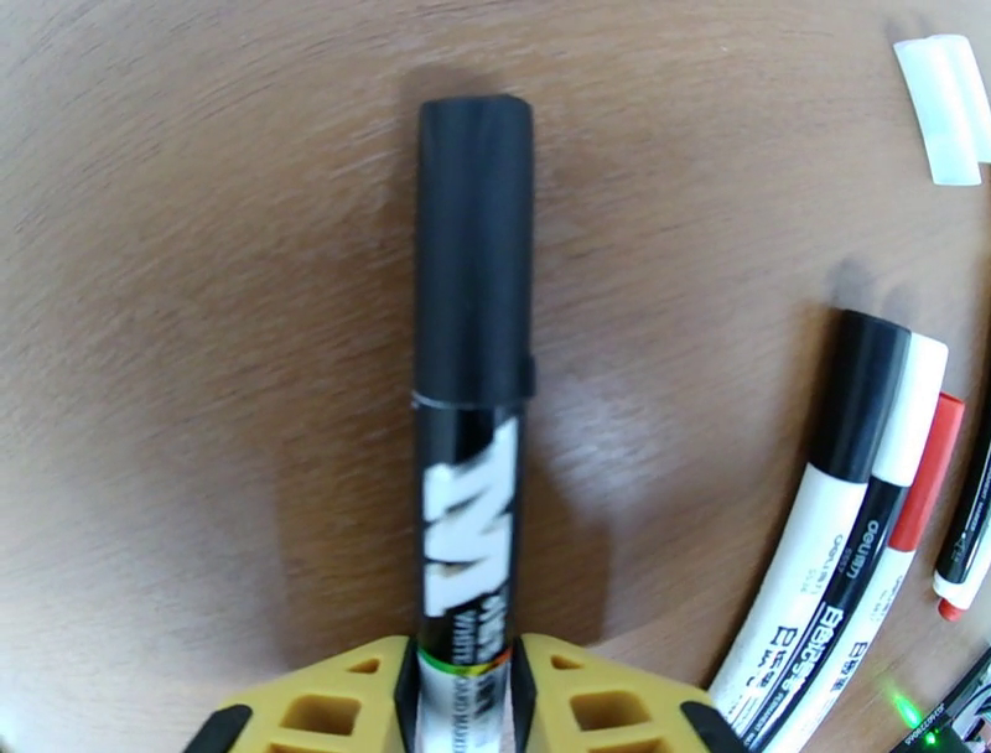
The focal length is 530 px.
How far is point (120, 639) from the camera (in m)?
0.083
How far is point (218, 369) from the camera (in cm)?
7.1
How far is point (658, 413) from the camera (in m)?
0.081
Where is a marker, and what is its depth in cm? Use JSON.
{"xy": [476, 374], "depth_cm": 6.1}
